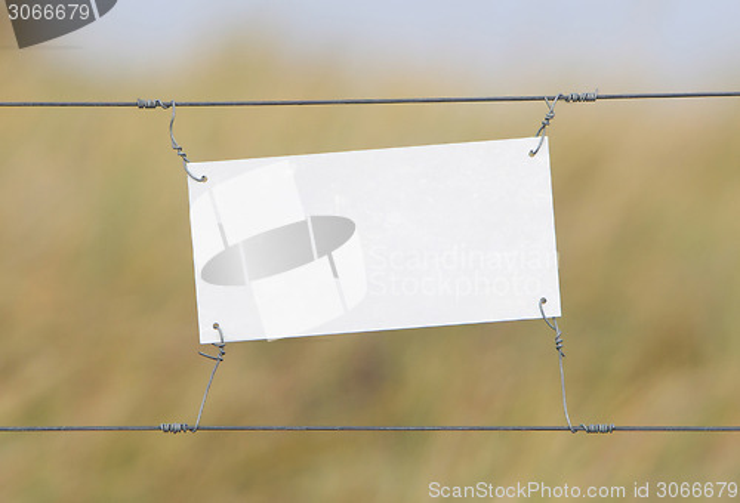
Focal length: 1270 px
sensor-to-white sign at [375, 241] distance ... 0.710 metres
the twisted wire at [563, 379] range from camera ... 0.719 metres
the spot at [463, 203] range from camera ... 0.711 metres
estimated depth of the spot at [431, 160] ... 0.713 metres
